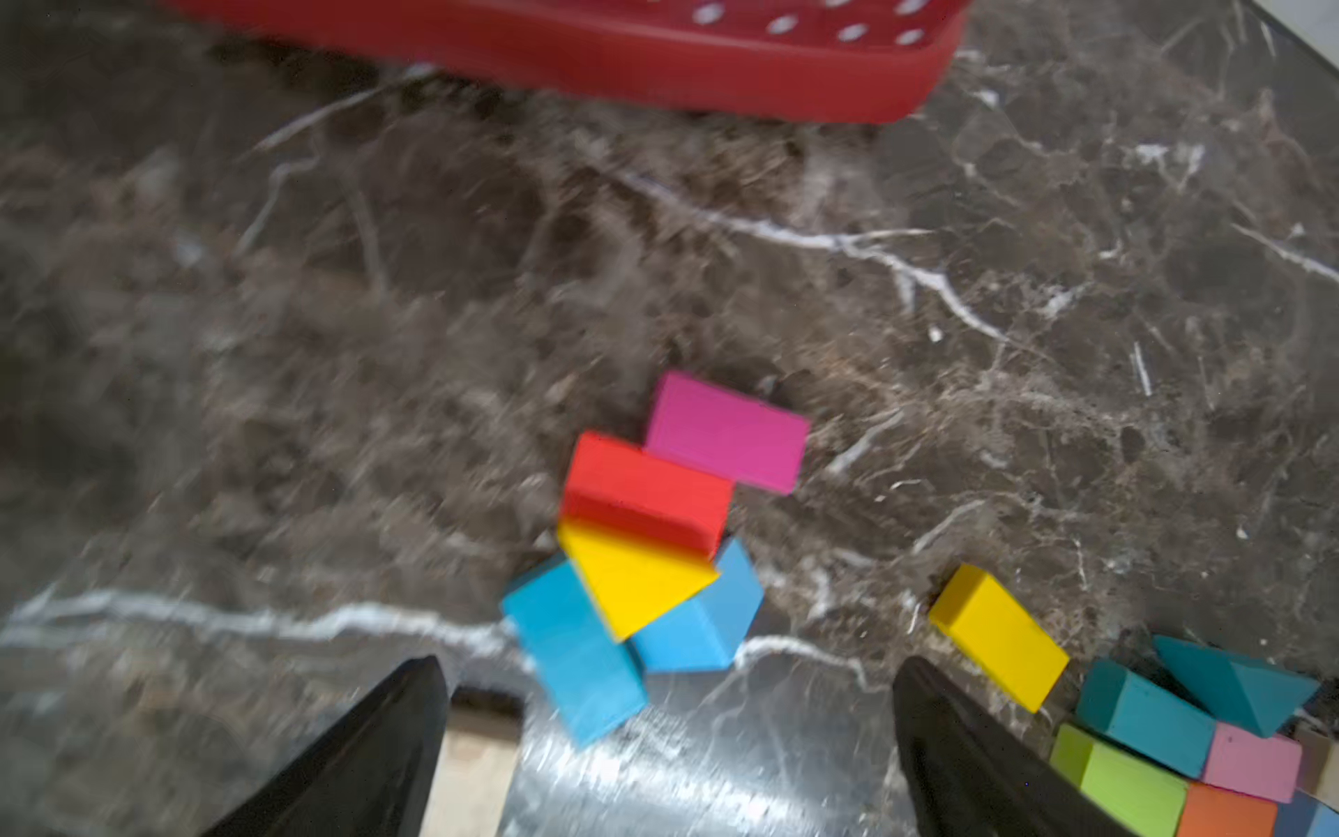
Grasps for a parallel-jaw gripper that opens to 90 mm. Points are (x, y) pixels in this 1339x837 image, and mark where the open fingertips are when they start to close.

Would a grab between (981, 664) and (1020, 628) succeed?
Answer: No

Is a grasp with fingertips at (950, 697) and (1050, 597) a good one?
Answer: Yes

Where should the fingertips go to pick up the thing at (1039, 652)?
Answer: [[956, 683], [1021, 585]]

